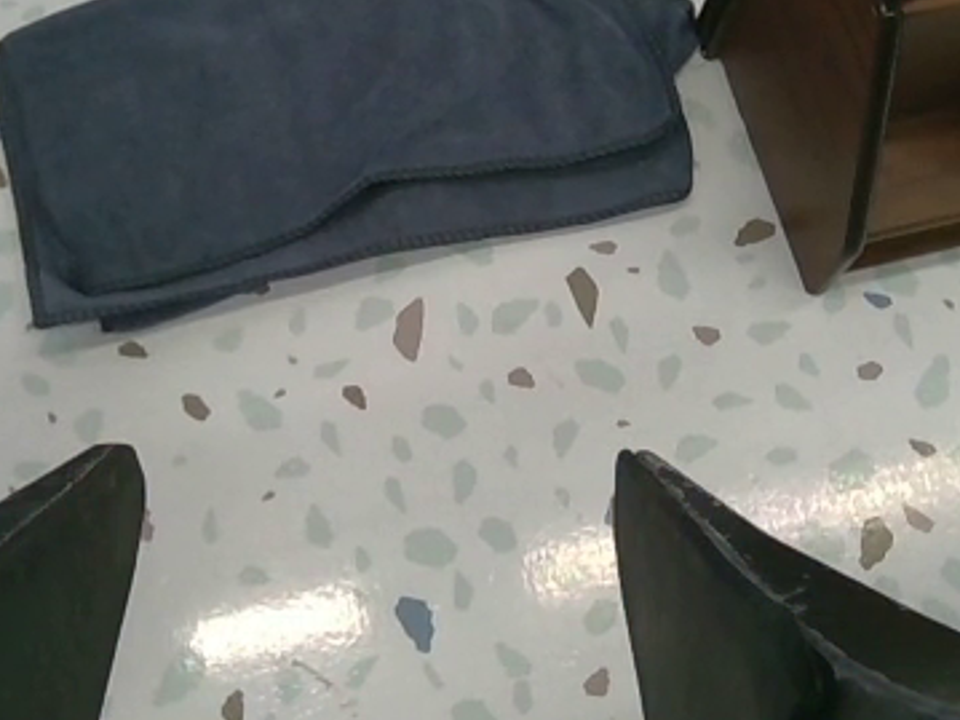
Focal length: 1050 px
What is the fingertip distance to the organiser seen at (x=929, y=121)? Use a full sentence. From the end effector fingertips to the organiser it is 13.5 in.
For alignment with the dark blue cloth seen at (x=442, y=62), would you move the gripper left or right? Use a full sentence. In this image, the dark blue cloth sits on the gripper's right.
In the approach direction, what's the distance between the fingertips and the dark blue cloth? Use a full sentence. Counting only the direction the gripper points, the dark blue cloth is ahead of the jaw tips by 12.2 in.
